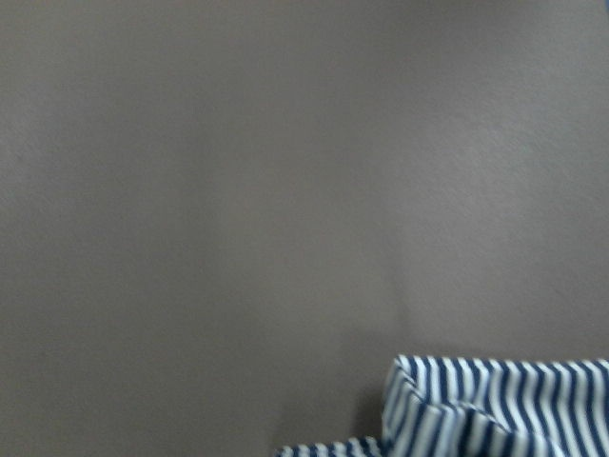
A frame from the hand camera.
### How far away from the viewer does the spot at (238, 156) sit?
about 20.9 cm

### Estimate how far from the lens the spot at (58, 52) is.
about 23.8 cm

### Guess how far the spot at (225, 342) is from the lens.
about 18.1 cm

